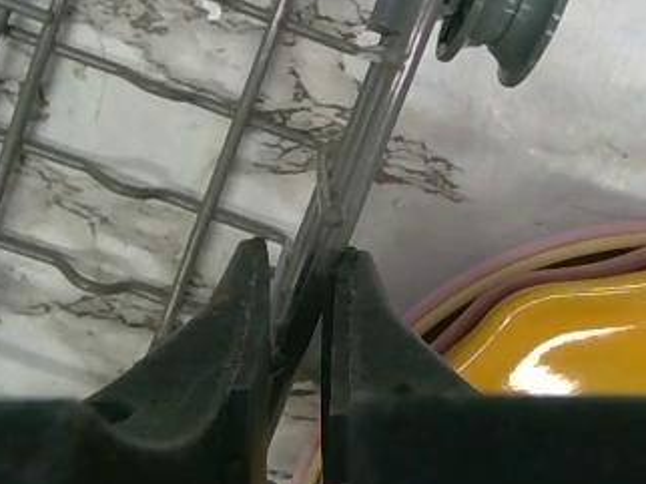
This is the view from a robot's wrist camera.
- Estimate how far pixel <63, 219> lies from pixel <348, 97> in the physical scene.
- Roughly 90 mm
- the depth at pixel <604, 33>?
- Roughly 223 mm
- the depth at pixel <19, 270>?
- Roughly 234 mm
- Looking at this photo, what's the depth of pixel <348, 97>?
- Roughly 224 mm
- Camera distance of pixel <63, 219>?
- Roughly 231 mm
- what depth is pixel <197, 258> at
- Roughly 233 mm
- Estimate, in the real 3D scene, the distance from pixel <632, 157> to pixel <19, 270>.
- Roughly 185 mm
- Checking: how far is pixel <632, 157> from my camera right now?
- Roughly 232 mm
